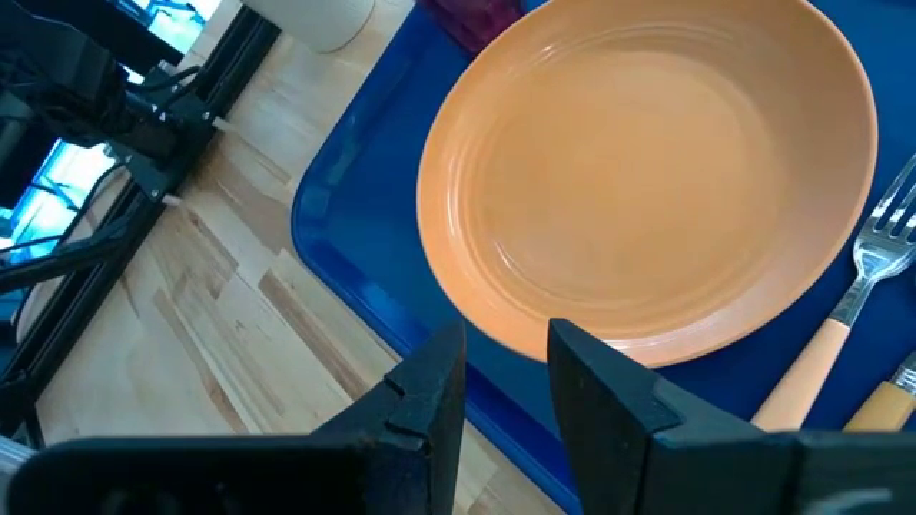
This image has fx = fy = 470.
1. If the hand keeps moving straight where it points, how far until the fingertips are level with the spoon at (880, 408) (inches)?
about 2.8 inches
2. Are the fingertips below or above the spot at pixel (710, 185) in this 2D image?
below
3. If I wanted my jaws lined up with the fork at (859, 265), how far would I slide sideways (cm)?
right by 18.1 centimetres
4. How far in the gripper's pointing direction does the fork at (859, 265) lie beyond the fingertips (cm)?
about 11.3 centimetres
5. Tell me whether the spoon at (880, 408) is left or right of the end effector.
right
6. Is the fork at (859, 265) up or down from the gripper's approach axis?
down
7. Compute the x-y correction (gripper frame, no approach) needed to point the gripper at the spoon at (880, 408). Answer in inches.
right by 6.7 inches; down by 3.0 inches
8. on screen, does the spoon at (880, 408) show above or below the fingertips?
below
